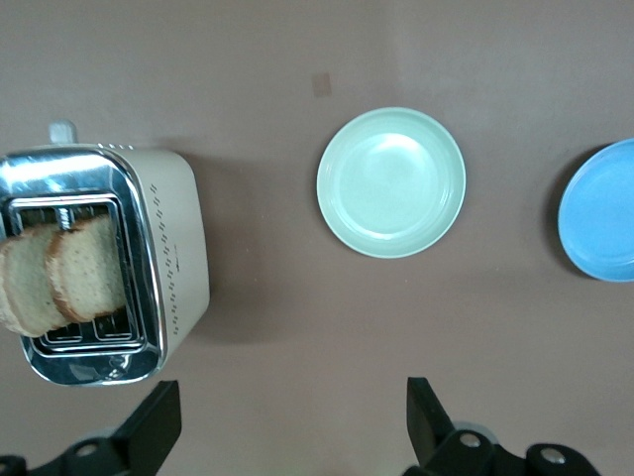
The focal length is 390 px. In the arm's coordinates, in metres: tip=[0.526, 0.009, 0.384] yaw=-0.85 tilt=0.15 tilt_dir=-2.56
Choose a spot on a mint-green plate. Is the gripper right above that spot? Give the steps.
Mint-green plate: at (390, 176)
Where the gripper would land: (318, 222)
Error right in the picture ≈ 0.101 m
Error up in the picture ≈ 0.063 m
Picture right, in the arm's axes = (cos(yaw), sin(yaw)) = (cos(-0.85), sin(-0.85)) = (0.660, -0.751)
Picture up, in the arm's axes = (-sin(yaw), cos(yaw)) = (0.751, 0.660)
Move = error right * picture right + error up * picture up = 0.101 * (0.660, -0.751) + 0.063 * (0.751, 0.660) = (0.114, -0.034) m
Target = tip + move = (0.526, 0.009) + (0.114, -0.034) = (0.640, -0.025) m
Length of the move = sqrt(0.114^2 + (-0.034)^2) = 0.119 m
Lined up (within 0.02 m)? 0.119 >= 0.02, so no
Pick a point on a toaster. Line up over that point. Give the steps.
Toaster: at (62, 182)
Where the gripper would land: (318, 222)
Error right in the picture ≈ -0.234 m
Error up in the picture ≈ 0.073 m
Picture right, in the arm's axes = (cos(yaw), sin(yaw)) = (cos(-0.85), sin(-0.85)) = (0.660, -0.751)
Picture up, in the arm's axes = (-sin(yaw), cos(yaw)) = (0.751, 0.660)
Move = error right * picture right + error up * picture up = -0.234 * (0.660, -0.751) + 0.073 * (0.751, 0.660) = (-0.100, 0.224) m
Target = tip + move = (0.526, 0.009) + (-0.100, 0.224) = (0.426, 0.233) m
Length of the move = sqrt((-0.100)^2 + 0.224^2) = 0.245 m
Lined up before moving (within 0.02 m)? 0.245 >= 0.02, so no
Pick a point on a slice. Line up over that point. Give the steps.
Slice: at (82, 258)
Where the gripper would land: (318, 222)
Error right in the picture ≈ -0.215 m
Error up in the picture ≈ 0.005 m (measured in the arm's xy plane; from this camera angle, the point appears below the landing spot)
Picture right, in the arm's axes = (cos(yaw), sin(yaw)) = (cos(-0.85), sin(-0.85)) = (0.660, -0.751)
Picture up, in the arm's axes = (-sin(yaw), cos(yaw)) = (0.751, 0.660)
Move = error right * picture right + error up * picture up = -0.215 * (0.660, -0.751) + 0.005 * (0.751, 0.660) = (-0.138, 0.165) m
Target = tip + move = (0.526, 0.009) + (-0.138, 0.165) = (0.388, 0.174) m
Length of the move = sqrt((-0.138)^2 + 0.165^2) = 0.215 m
Lined up before moving (within 0.02 m)? 0.215 >= 0.02, so no
